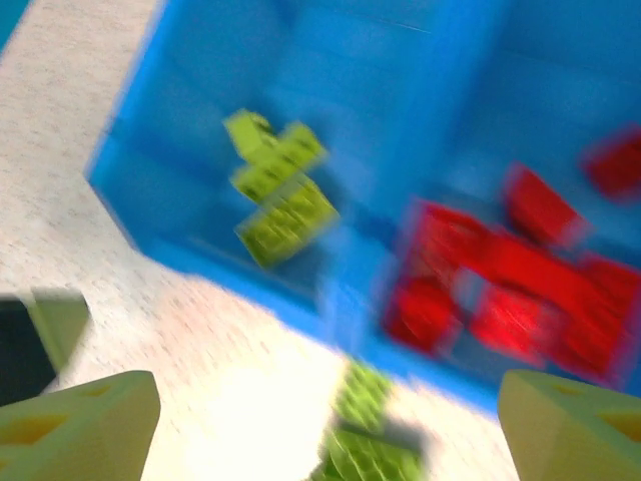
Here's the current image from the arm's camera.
**Based on this photo, what's the distance between the red legos at <501, 291> and the green legos at <281, 184>?**
16.1 cm

**Based on this photo, what's the distance between the surface at <91, 360> and the surface at <140, 187>?**
17.6 cm

**Based on this photo, what's the distance between the surface at <615, 38> and the surface at <496, 445>?**
25.9 cm

**Based on this photo, what's the distance between the surface at <576, 363> and the surface at <528, 257>?**
7.2 cm

**Of the red legos at <501, 291> and the green legos at <281, 184>, which sits deeper in the scene?**
the green legos

